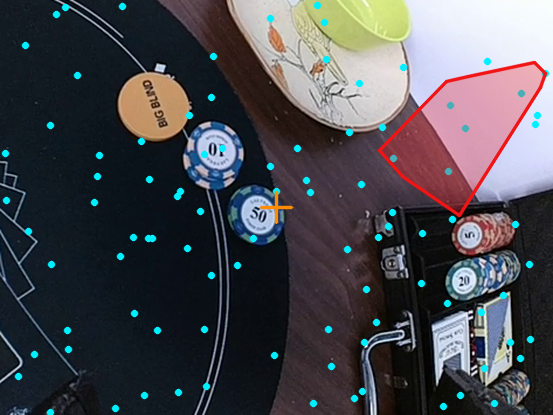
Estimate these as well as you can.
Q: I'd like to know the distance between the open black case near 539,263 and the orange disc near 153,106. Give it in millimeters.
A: 429 millimeters.
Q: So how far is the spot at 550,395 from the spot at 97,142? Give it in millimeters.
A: 530 millimeters.
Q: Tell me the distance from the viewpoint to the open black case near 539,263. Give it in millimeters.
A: 386 millimeters.
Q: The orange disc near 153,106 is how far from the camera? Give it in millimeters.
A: 243 millimeters.
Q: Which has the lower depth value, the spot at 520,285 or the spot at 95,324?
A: The spot at 95,324.
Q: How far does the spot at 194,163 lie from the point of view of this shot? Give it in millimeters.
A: 248 millimeters.
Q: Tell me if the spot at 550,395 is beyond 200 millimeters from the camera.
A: Yes.
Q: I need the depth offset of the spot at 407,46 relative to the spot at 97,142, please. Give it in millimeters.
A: 165 millimeters.
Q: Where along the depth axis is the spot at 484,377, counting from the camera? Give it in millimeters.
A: 351 millimeters.
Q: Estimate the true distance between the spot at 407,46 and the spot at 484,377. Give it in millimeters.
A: 360 millimeters.
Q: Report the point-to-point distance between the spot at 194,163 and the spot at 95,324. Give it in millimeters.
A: 117 millimeters.
